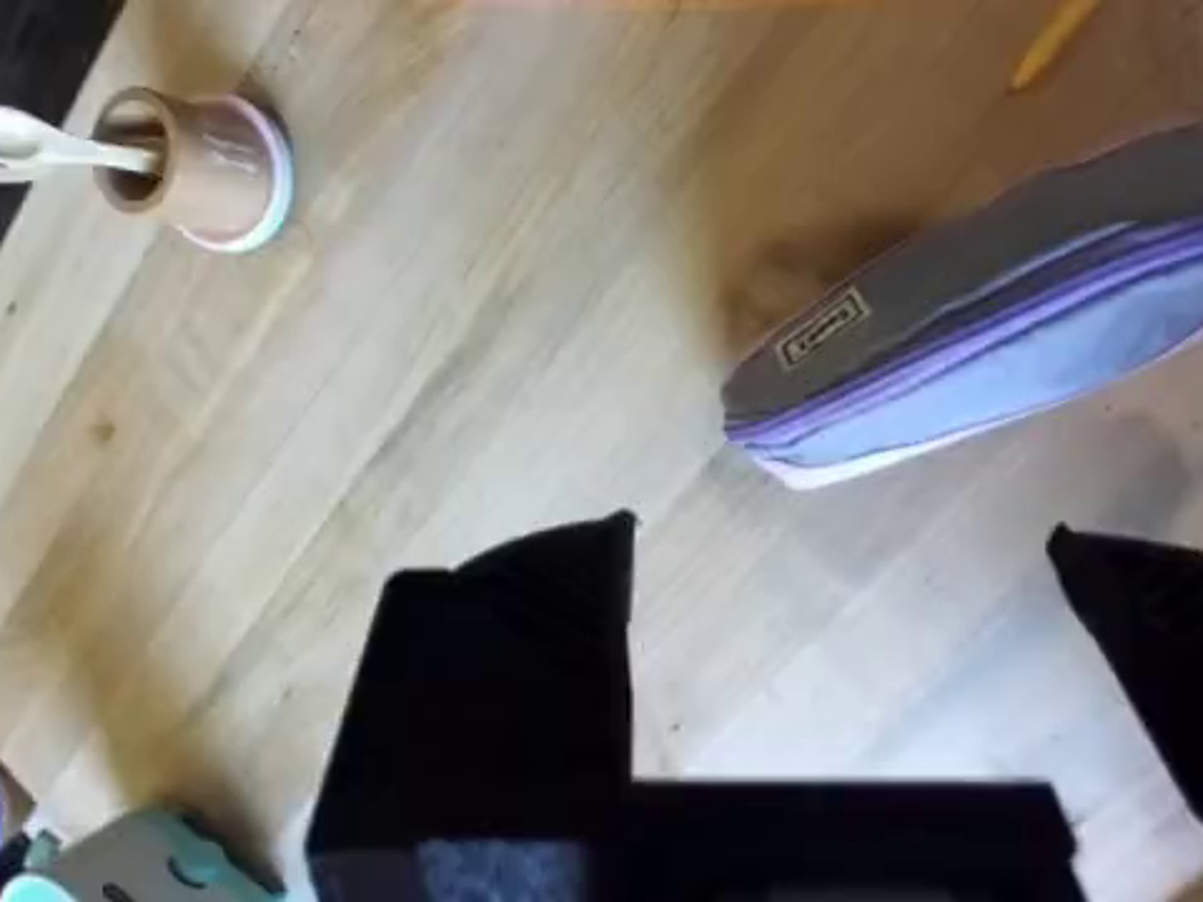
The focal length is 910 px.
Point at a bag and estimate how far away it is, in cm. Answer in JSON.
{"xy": [1131, 249], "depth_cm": 29.2}
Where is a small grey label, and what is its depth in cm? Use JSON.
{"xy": [848, 309], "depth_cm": 33.9}
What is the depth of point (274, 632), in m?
0.539
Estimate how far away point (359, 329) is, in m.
0.487
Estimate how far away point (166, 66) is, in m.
0.497
